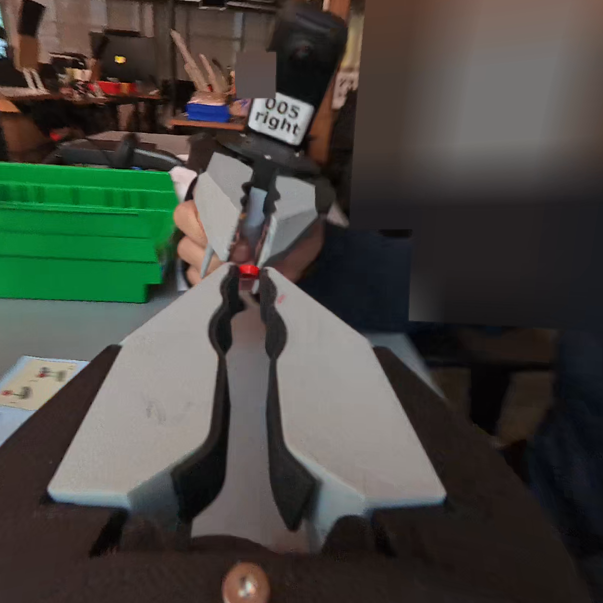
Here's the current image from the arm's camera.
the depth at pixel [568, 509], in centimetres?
That's 28.7 centimetres.
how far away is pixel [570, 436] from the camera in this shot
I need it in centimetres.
That's 31.8 centimetres.
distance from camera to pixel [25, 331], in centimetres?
Roughly 34.0 centimetres from the viewpoint.
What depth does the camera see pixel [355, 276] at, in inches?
Looks like 14.9 inches.
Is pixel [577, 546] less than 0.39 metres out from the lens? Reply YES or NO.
YES.
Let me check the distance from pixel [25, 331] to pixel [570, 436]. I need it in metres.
~0.452 metres
